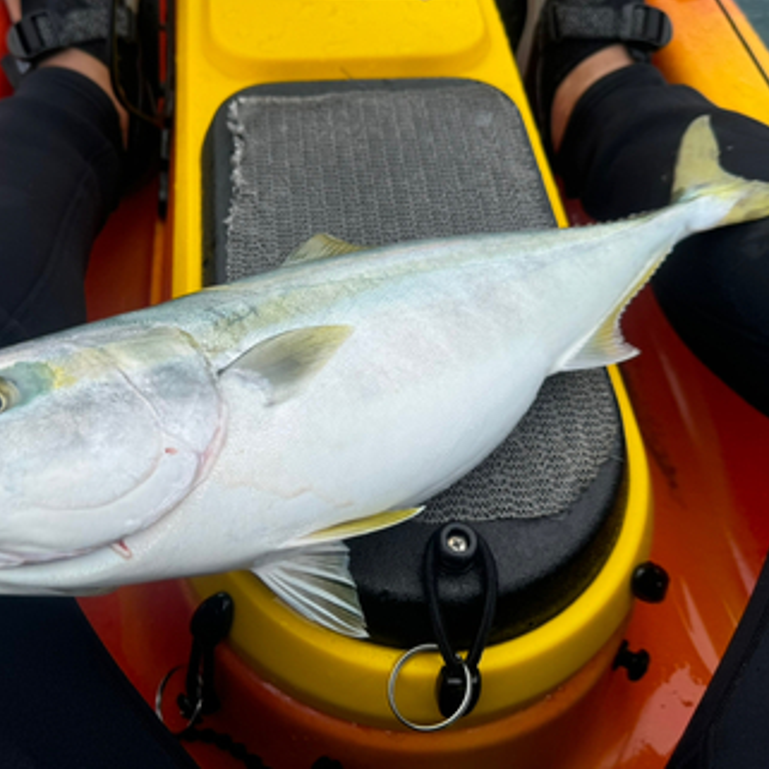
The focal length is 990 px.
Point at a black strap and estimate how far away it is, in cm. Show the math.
Location: (458, 559)
Edge pixels: (451, 715), (461, 523)
Size in pixels = √((461 − 451)² + (715 − 523)²) = 192 px
True size ≈ 10.8 cm
Distance = focal length × true size ÷ size in pixels = 990 × 10.8 ÷ 192 = 55.7 cm
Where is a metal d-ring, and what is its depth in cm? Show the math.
Location: (396, 674)
Edge pixels: (396, 667), (463, 715)
Size in pixels = √((463 − 396)² + (715 − 667)²) = 82 px
True size ≈ 4.5 cm
Distance = focal length × true size ÷ size in pixels = 990 × 4.5 ÷ 82 = 54.3 cm
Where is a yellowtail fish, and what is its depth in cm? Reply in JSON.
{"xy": [247, 408], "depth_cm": 50.9}
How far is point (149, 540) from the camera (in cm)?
47.9
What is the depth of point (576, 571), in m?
0.588
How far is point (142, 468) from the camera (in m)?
0.471
